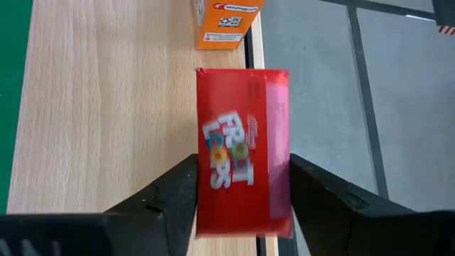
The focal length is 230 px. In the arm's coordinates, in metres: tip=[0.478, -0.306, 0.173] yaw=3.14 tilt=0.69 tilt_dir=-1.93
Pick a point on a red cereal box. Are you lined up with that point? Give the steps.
Red cereal box: at (243, 153)
Spot straight below the gripper: (248, 165)
Gap right in the image ≈ -0.008 m
Gap up in the image ≈ 0.003 m
Image right, in the arm's axes = (cos(yaw), sin(yaw)) = (cos(3.14), sin(3.14)) = (-1.000, 0.002)
Image up, in the arm's axes = (-sin(yaw), cos(yaw)) = (-0.002, -1.000)
Move = gap right · image right + gap up · image up = -0.008 · (-1.000, 0.002) + 0.003 · (-0.002, -1.000) = (0.008, -0.003) m
Target = tip + move = (0.478, -0.306) + (0.008, -0.003) = (0.486, -0.309) m
Distance to move = √(0.008² + (-0.003)²) = 0.009 m
Lined up (within 0.02 m)? 0.009 < 0.02, so yes
